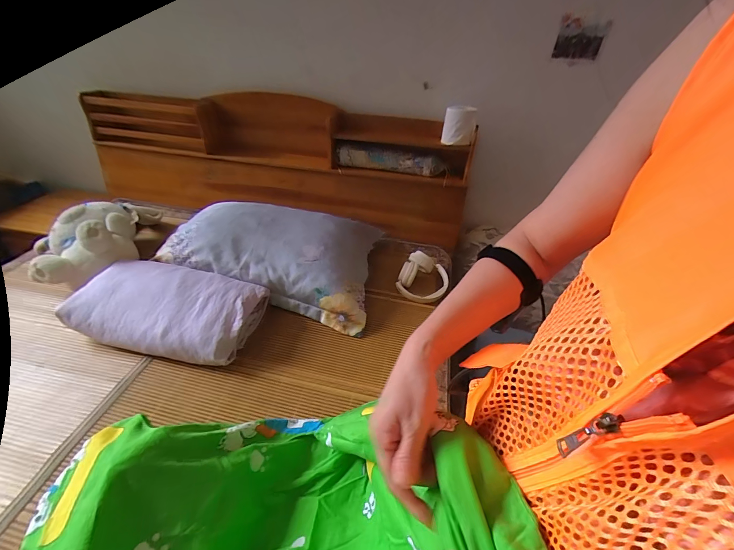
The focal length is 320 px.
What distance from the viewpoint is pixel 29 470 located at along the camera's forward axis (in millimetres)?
589

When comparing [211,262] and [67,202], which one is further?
[67,202]

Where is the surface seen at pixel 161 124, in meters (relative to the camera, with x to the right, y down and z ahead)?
(-0.773, -0.566, 1.194)

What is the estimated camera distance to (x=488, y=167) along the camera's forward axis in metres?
1.237

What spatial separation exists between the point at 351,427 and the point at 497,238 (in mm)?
1016

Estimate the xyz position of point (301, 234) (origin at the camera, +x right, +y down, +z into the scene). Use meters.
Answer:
(-0.201, -0.124, 0.972)

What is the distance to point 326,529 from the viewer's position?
50.4cm

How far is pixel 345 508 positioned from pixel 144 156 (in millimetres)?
1388

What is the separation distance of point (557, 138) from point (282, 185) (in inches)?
41.87

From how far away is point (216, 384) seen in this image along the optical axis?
0.745 meters

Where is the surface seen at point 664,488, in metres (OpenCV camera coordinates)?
(0.145, 0.104, 0.155)

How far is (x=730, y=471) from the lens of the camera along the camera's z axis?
0.135 meters

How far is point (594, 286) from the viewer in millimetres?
229

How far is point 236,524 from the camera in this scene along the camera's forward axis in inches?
19.13

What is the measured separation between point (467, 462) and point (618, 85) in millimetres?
1422

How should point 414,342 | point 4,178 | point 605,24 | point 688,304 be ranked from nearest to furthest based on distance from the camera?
point 688,304, point 414,342, point 605,24, point 4,178

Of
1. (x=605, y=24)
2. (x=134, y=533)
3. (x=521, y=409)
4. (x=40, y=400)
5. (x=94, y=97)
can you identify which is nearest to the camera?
(x=521, y=409)

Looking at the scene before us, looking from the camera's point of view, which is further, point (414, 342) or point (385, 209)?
point (385, 209)

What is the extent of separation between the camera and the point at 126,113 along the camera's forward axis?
3.865 feet

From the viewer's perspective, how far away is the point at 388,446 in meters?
0.277

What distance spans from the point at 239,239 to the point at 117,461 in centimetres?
62.0

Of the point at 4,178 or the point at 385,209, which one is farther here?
the point at 4,178

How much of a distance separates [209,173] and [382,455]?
1.290m
